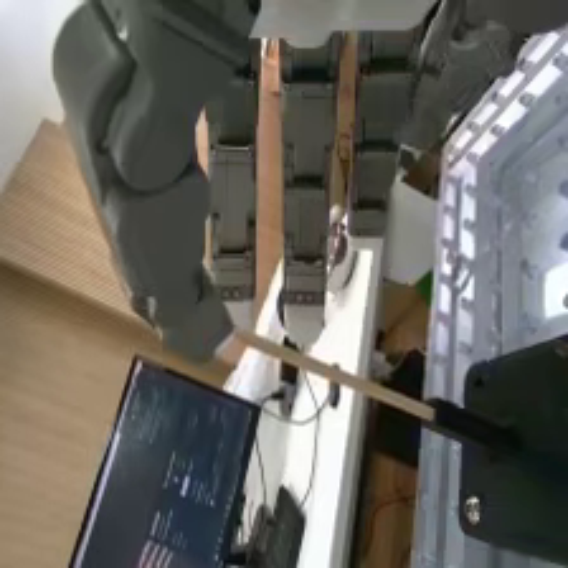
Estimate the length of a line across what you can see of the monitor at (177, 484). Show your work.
Actual size ≈ 32.4 cm
Edge pixels: (104, 462), (240, 504)
Size in pixels = sqrt((240 - 104)^2 + (504 - 462)^2) = 142 px
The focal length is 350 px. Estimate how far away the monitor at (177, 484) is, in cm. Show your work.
Depth = focal length * actual size / size in pixels = 350 * 32.4 / 142 = 79.9 cm
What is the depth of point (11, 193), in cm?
232.9
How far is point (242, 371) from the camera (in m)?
0.94
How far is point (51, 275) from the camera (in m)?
2.28
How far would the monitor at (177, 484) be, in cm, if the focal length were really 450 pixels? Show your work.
Depth = focal length * actual size / size in pixels = 450 * 32.4 / 142 = 102.7 cm
